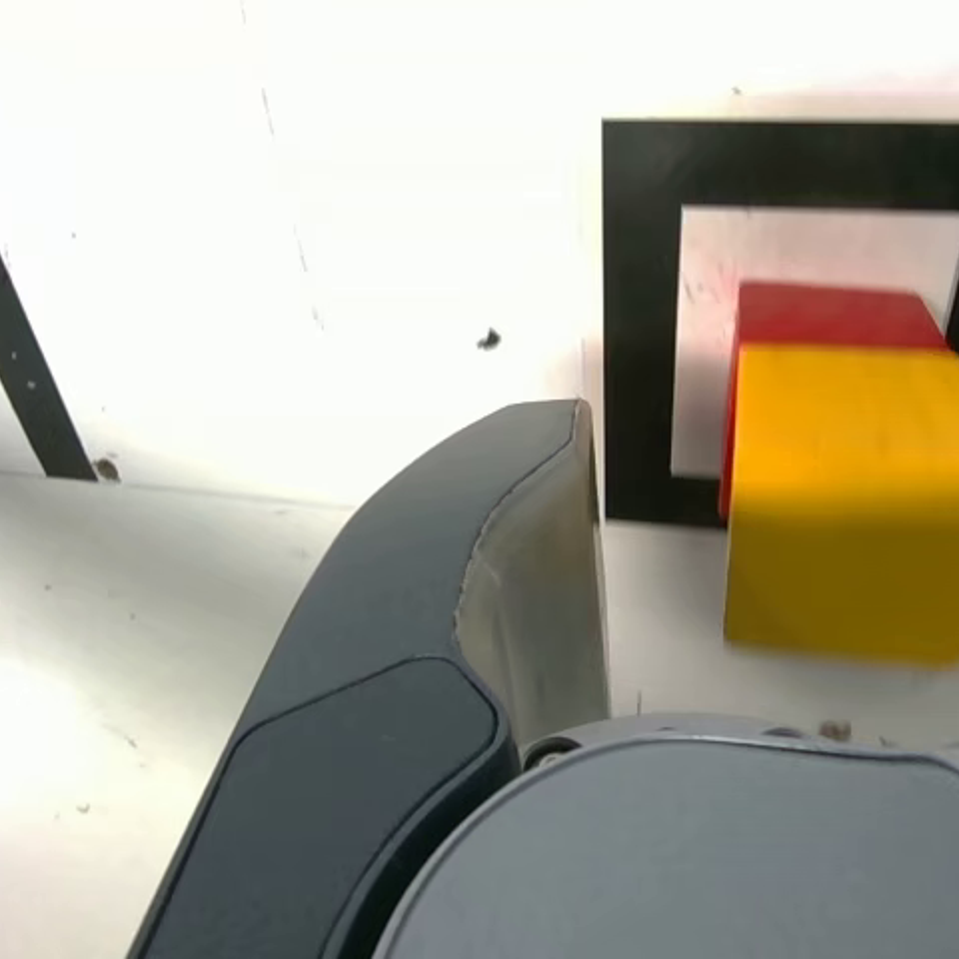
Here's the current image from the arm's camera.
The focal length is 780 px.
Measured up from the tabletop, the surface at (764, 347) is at 3.9 cm.
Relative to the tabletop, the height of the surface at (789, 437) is 7.1 cm.
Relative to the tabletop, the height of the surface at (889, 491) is 8.0 cm.
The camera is 18.1 cm above the tabletop.
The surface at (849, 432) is 6.9 cm above the tabletop.
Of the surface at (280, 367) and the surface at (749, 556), the surface at (749, 556) is higher.
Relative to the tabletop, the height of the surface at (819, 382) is 5.2 cm.
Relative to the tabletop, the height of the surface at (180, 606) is 0.0 cm.
